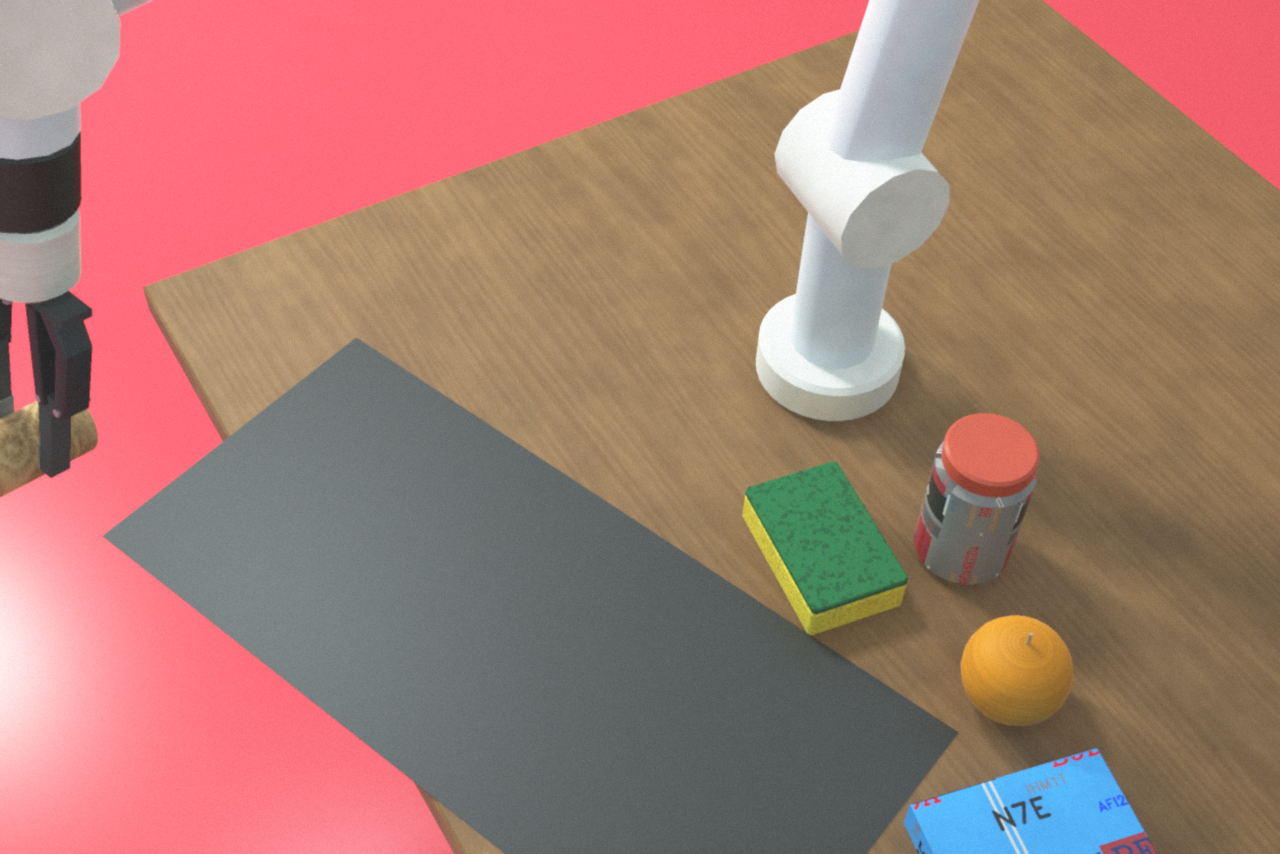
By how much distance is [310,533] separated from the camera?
3.543 ft

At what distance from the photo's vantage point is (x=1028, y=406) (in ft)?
3.852

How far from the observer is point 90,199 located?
89.89 inches

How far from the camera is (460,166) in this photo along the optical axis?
92.66 inches

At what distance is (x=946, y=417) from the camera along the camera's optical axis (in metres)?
1.165

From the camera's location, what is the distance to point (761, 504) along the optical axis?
42.08 inches

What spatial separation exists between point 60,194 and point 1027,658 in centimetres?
59.7

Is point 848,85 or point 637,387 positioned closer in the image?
point 848,85

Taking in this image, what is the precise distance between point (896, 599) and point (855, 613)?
0.030 metres

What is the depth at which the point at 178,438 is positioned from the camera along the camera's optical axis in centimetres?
200.7

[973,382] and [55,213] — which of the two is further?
[973,382]

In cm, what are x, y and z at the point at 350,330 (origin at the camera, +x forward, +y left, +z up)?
(120.2, 21.6, 7.2)

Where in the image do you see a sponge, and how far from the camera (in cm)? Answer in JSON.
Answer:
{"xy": [824, 547], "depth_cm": 104.8}

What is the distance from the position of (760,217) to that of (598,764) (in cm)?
50.6

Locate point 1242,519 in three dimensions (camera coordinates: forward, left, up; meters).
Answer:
(1.113, -0.416, -0.064)

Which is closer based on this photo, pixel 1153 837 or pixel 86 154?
pixel 1153 837

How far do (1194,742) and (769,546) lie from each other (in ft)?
0.952

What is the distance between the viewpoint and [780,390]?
1153 millimetres
